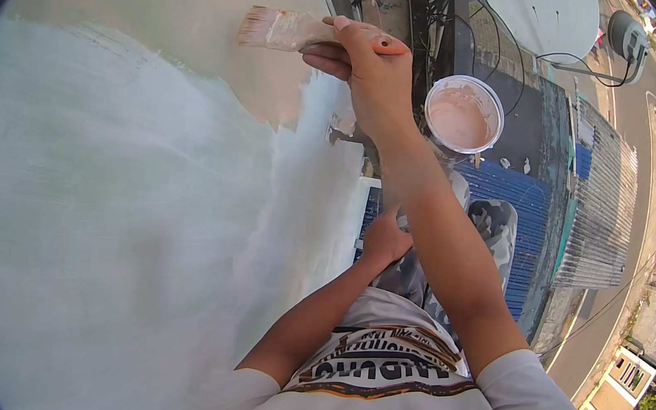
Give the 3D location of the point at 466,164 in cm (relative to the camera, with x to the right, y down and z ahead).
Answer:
(136.6, -40.4, 226.3)

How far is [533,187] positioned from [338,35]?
112.92 inches

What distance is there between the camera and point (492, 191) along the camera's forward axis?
2164 mm

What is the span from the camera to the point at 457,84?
510 millimetres

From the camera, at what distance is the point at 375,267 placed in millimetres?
449

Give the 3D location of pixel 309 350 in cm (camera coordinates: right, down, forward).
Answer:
(-3.2, 23.8, 37.5)

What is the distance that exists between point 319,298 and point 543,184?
2.900 m

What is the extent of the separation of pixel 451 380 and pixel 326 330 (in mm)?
234

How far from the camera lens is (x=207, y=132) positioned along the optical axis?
0.856 ft

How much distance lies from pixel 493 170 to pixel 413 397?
2.514 m

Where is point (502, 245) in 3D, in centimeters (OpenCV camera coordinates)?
(39.2, 9.0, 47.8)

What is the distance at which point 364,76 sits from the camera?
0.207 meters

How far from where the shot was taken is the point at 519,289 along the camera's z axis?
2100 millimetres

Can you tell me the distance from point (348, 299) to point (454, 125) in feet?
1.613

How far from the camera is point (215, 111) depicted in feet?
0.868

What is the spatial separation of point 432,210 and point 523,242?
8.672 ft

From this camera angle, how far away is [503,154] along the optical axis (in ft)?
7.214

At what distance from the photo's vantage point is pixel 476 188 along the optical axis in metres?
2.151
